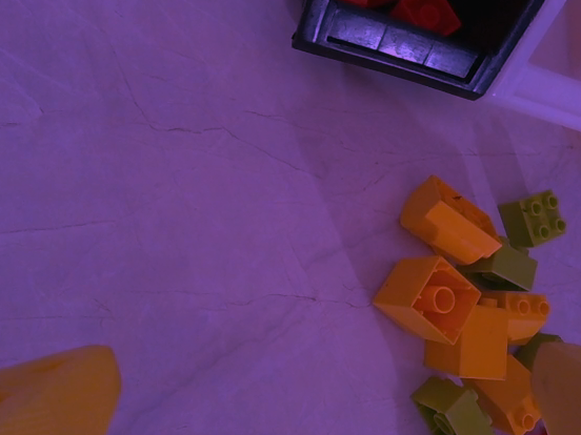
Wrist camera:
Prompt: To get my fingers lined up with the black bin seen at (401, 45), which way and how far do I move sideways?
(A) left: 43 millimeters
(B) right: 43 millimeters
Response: (B) right: 43 millimeters

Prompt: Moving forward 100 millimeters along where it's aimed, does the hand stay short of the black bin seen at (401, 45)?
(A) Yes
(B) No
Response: (A) Yes

